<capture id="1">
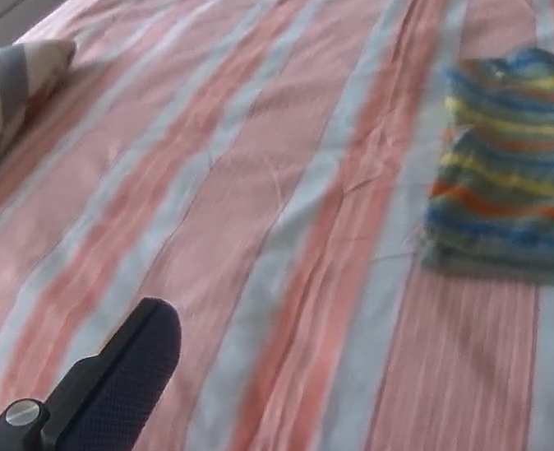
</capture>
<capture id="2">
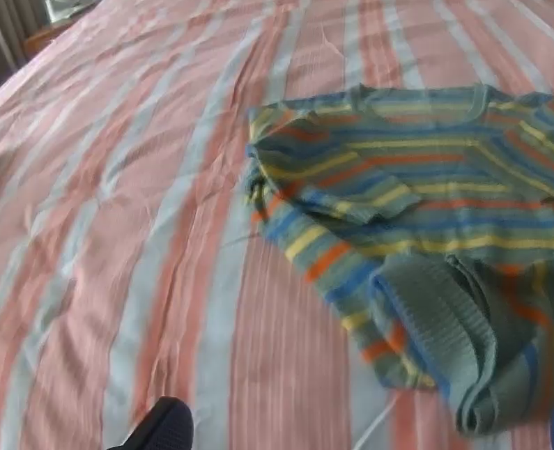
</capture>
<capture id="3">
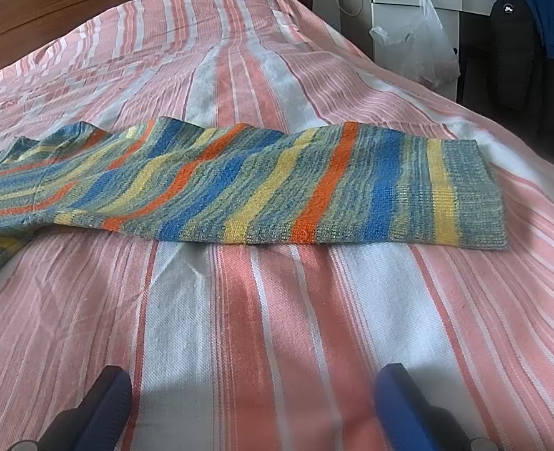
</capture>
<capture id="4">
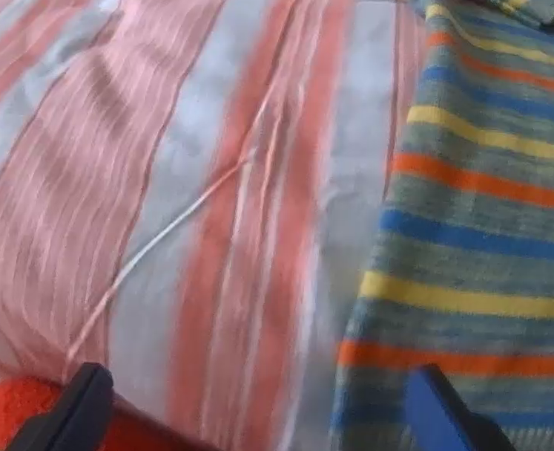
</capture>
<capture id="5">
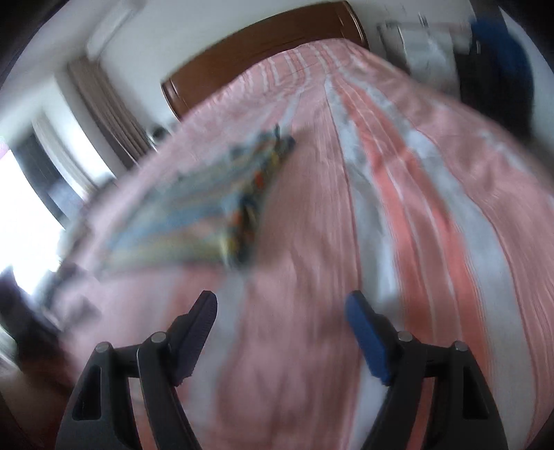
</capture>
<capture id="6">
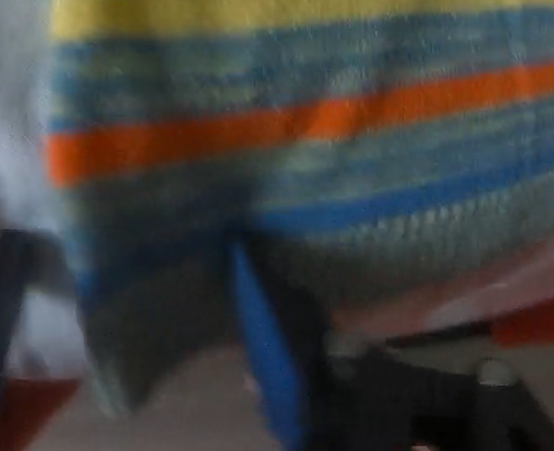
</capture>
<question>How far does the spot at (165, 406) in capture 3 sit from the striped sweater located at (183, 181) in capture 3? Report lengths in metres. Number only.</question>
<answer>0.140</answer>
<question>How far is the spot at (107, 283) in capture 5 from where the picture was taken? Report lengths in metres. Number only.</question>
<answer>0.261</answer>
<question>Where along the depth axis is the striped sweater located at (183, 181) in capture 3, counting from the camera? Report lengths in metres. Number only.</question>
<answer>0.217</answer>
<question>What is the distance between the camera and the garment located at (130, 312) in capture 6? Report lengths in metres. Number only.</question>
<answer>0.105</answer>
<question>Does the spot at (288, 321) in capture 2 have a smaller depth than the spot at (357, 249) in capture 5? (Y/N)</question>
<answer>N</answer>
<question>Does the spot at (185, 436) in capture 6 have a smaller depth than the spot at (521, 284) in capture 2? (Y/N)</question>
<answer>N</answer>
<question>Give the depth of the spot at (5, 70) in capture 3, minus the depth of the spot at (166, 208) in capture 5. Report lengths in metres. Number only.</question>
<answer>1.002</answer>
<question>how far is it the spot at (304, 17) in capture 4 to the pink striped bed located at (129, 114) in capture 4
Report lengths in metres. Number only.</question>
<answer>0.119</answer>
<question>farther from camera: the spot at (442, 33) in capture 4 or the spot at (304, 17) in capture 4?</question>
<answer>spot at (304, 17) in capture 4</answer>
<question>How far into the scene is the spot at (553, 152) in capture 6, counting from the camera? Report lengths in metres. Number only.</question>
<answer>0.138</answer>
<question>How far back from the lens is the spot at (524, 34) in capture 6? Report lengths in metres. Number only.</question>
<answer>0.125</answer>
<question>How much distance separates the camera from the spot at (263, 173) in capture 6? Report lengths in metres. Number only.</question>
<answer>0.109</answer>
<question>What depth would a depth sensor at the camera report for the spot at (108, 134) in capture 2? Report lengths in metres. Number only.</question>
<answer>0.549</answer>
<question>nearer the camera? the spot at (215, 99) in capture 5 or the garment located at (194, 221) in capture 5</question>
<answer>garment located at (194, 221) in capture 5</answer>
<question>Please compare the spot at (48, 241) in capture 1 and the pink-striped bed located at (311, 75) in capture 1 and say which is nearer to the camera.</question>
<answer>spot at (48, 241) in capture 1</answer>
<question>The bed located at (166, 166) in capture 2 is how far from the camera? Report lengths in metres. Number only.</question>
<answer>0.466</answer>
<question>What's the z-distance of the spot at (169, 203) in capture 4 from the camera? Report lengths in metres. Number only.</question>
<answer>0.194</answer>
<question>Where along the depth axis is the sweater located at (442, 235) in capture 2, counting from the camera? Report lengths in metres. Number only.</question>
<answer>0.324</answer>
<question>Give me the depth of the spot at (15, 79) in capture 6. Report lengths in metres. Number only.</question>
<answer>0.082</answer>
